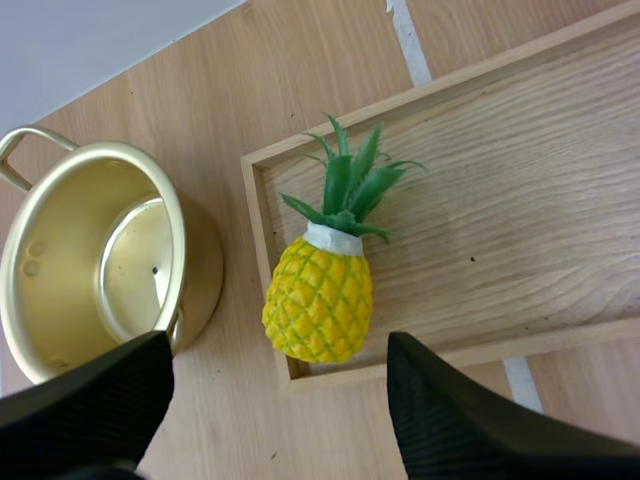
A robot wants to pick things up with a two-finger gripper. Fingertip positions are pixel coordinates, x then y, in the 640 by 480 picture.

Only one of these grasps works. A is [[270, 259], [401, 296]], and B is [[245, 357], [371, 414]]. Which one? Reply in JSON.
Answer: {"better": "A", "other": "misses"}

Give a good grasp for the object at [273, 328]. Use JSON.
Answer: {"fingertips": [[259, 283], [403, 230]]}

